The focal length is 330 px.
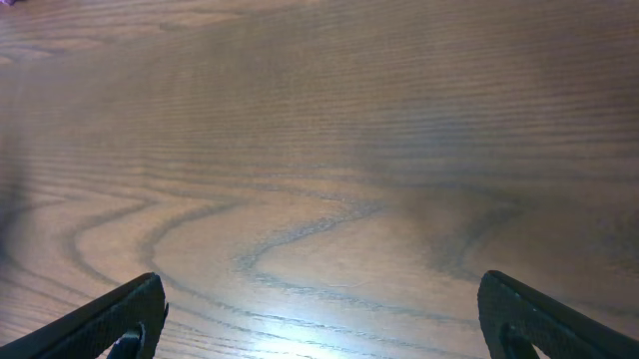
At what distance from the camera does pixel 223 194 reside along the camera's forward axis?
0.845 feet

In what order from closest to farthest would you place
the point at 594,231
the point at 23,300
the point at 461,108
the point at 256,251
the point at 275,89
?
1. the point at 594,231
2. the point at 461,108
3. the point at 256,251
4. the point at 275,89
5. the point at 23,300

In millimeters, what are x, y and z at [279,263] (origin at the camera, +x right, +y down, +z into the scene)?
(-26, 61, 229)

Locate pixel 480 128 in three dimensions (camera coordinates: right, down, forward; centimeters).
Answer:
(10.6, -3.2, 20.9)

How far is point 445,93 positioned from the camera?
22.2cm

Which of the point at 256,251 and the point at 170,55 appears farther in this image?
the point at 170,55

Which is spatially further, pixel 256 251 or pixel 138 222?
pixel 138 222

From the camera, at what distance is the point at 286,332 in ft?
0.71

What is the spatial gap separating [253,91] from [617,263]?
0.27 meters

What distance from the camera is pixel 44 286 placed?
0.29 metres

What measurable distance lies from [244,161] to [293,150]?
42 mm

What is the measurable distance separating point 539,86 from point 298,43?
18.0 centimetres

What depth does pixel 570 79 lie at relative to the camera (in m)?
0.20

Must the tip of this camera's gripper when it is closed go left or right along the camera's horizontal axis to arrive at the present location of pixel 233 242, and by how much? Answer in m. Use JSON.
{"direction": "left", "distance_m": 0.063}

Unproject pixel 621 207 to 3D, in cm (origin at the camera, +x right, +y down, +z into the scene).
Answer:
(16.6, 1.6, 17.5)

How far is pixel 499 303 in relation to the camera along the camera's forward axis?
3.24 inches

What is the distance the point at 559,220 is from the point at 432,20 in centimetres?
16.1

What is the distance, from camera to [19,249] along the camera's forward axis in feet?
1.04

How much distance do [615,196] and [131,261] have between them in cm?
33.9

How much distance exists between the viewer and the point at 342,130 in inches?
9.42

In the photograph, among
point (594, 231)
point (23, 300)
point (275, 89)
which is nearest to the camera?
point (594, 231)

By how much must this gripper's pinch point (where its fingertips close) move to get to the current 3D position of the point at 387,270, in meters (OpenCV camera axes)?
(0.045, 0.024, 0.110)

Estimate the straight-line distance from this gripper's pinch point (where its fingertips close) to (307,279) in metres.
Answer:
0.13

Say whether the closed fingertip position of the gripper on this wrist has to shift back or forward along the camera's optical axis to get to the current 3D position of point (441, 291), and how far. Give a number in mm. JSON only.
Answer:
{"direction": "forward", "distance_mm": 98}

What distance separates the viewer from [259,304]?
0.23 metres

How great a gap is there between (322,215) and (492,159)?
0.379 feet
